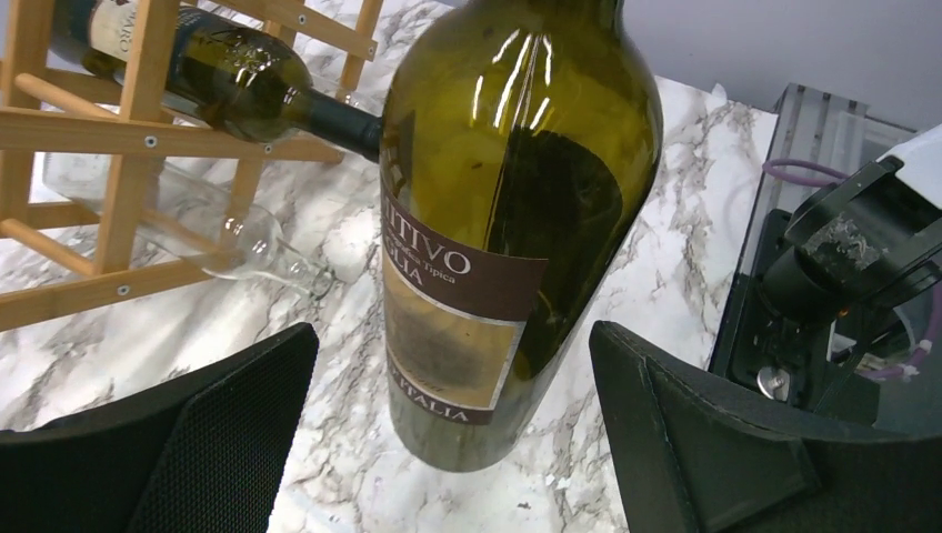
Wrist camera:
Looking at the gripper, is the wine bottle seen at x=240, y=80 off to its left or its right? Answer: Left
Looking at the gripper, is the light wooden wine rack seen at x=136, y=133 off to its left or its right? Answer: Left
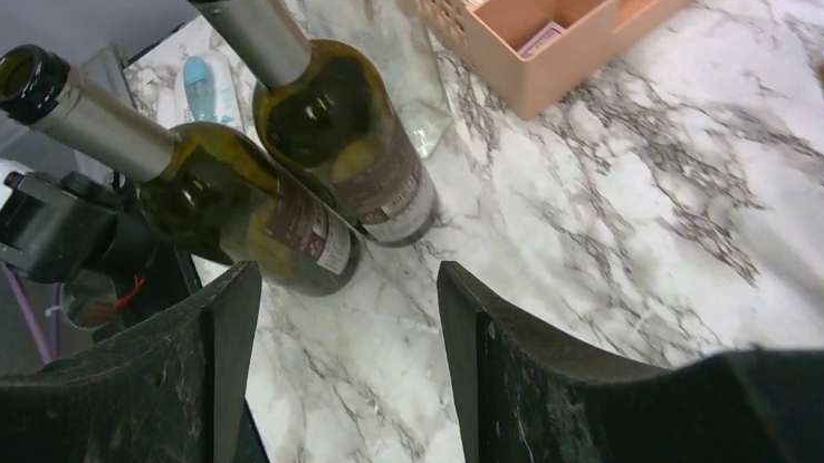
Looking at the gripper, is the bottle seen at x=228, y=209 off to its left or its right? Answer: Left
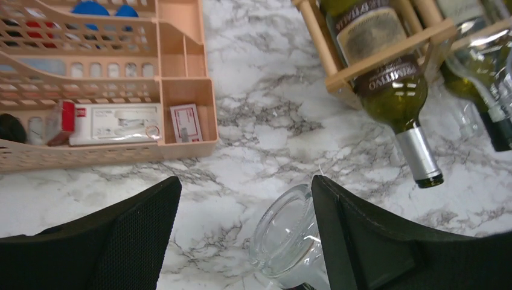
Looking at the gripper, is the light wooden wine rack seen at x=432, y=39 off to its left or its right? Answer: Right
